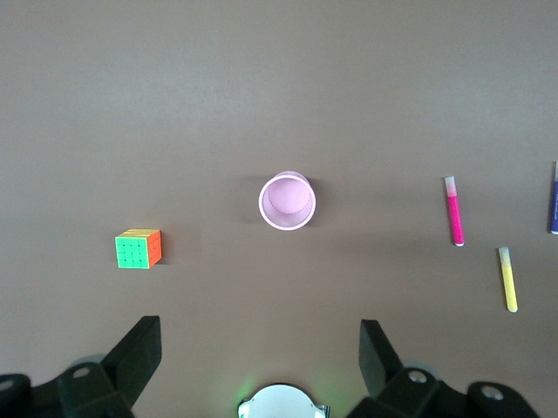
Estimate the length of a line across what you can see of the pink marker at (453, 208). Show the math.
Actual size ≈ 12.8 cm
Edge pixels: (449, 177), (459, 245)
Apparent size = sqrt((459 - 449)^2 + (245 - 177)^2) = 69 px
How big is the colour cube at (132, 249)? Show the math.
Actual size ≈ 7.8 cm
Edge pixels: (116, 249), (160, 249)
Apparent size = 160 - 116 = 44 px
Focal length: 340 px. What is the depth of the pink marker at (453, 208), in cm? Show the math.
Depth = focal length * actual size / apparent size = 340 * 12.8 / 69 = 63.1 cm
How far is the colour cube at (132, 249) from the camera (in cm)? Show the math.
Depth = focal length * actual size / apparent size = 340 * 7.8 / 44 = 60.3 cm
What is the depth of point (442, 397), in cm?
10.0
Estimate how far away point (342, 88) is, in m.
0.587
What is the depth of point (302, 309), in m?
0.681
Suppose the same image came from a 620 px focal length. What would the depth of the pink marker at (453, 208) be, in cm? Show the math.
Depth = focal length * actual size / apparent size = 620 * 12.8 / 69 = 115.0 cm
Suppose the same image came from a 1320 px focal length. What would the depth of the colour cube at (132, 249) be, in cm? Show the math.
Depth = focal length * actual size / apparent size = 1320 * 7.8 / 44 = 234.0 cm
